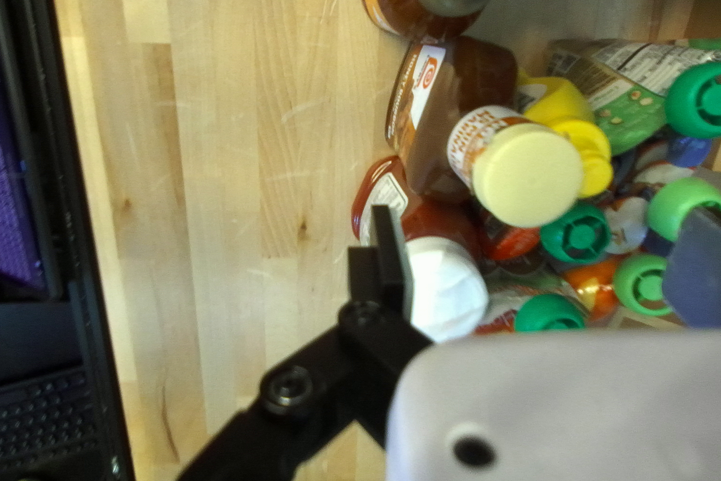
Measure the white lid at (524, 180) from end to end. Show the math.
Actual size ~ 3.4 cm
Edge pixels: (498, 218), (558, 134)
Size in pixels = sqrt((558 - 498)**2 + (218 - 134)**2) = 103 px
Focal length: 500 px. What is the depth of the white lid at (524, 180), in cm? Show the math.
Distance from the camera = focal length * actual size / size in pixels = 500 * 3.4 / 103 = 16.5 cm
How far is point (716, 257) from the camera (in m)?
0.135
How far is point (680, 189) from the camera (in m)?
0.236
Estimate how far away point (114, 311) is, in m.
0.410
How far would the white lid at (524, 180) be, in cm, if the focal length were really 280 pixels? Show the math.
Distance from the camera = focal length * actual size / size in pixels = 280 * 3.4 / 103 = 9.2 cm
